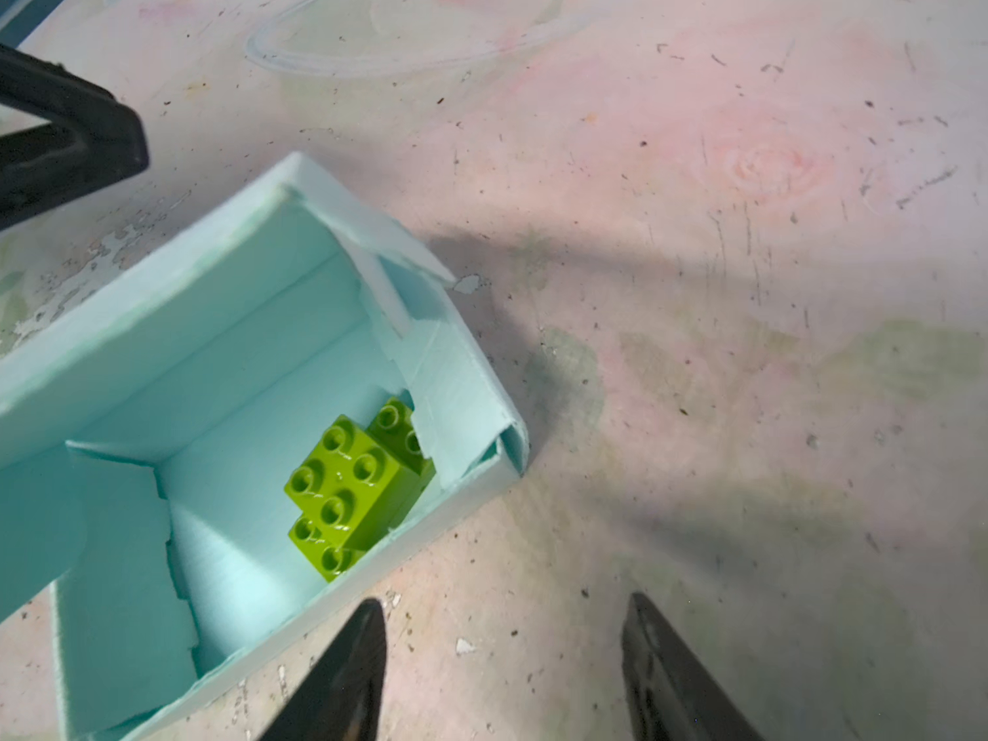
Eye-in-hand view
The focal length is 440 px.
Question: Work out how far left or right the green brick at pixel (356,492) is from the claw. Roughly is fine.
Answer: left by 5 centimeters

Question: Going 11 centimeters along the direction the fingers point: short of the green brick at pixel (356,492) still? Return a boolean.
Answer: false

